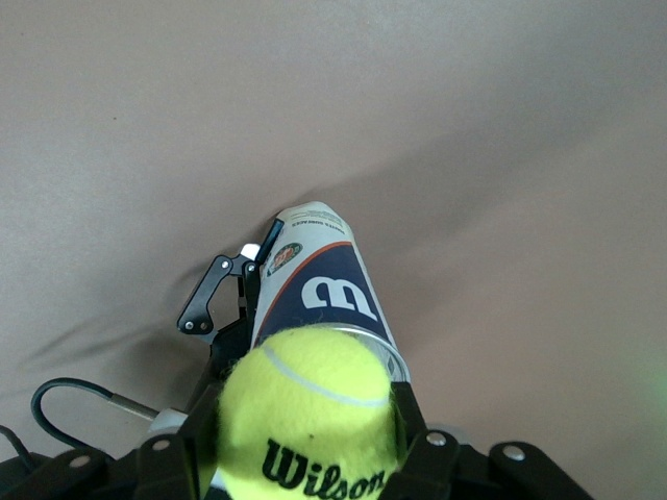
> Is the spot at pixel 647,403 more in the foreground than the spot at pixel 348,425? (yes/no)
no
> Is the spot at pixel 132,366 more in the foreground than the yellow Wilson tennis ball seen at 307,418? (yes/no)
no
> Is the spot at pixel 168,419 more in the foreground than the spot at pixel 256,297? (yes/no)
yes
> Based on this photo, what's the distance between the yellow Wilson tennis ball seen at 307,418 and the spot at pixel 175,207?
28.0 cm
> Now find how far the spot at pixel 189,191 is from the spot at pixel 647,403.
58.0 cm
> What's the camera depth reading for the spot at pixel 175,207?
34.8 cm
